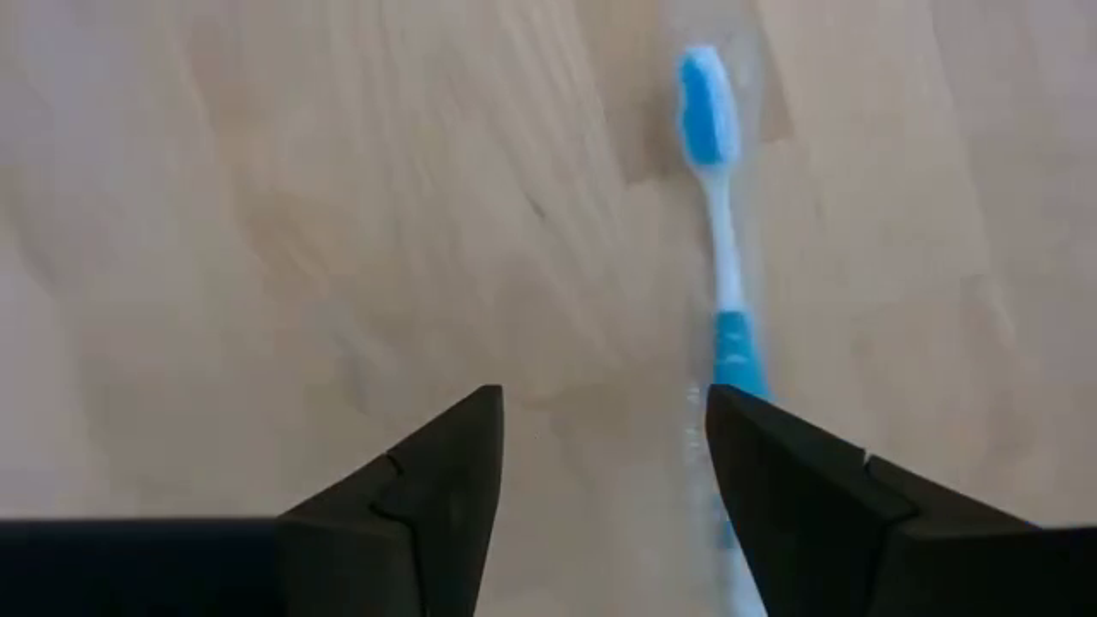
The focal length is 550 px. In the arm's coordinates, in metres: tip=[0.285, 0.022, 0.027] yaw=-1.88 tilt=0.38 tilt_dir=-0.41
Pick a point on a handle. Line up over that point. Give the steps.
Handle: pixel (737, 362)
Spot straight below the gripper: (587, 384)
Gap right in the picture ≈ 0.040 m
Gap up in the picture ≈ 0.006 m
Picture right, in the arm's axes = (cos(yaw), sin(yaw)) = (cos(-1.88), sin(-1.88)) = (-0.304, -0.953)
Picture up, in the arm's axes = (-sin(yaw), cos(yaw)) = (0.953, -0.304)
Move = gap right × picture right + gap up × picture up = 0.040 × (-0.304, -0.953) + 0.006 × (0.953, -0.304) = (-0.006, -0.040) m
Target = tip + move = (0.285, 0.022) + (-0.006, -0.040) = (0.279, -0.018) m
Length of the move = √((-0.006)² + (-0.040)²) = 0.040 m
Lined up before moving (within 0.02 m)? 0.040 ≥ 0.02, so no
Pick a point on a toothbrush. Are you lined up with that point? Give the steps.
Toothbrush: pixel (707, 113)
Spot straight below the gripper: (587, 384)
Gap right in the picture ≈ 0.030 m
Gap up in the picture ≈ 0.070 m
Picture right, in the arm's axes = (cos(yaw), sin(yaw)) = (cos(-1.88), sin(-1.88)) = (-0.304, -0.953)
Picture up, in the arm's axes = (-sin(yaw), cos(yaw)) = (0.953, -0.304)
Move = gap right × picture right + gap up × picture up = 0.030 × (-0.304, -0.953) + 0.070 × (0.953, -0.304) = (0.058, -0.050) m
Target = tip + move = (0.285, 0.022) + (0.058, -0.050) = (0.343, -0.028) m
Length of the move = √(0.058² + (-0.050)²) = 0.077 m
Lined up (within 0.02 m)? 0.077 ≥ 0.02, so no
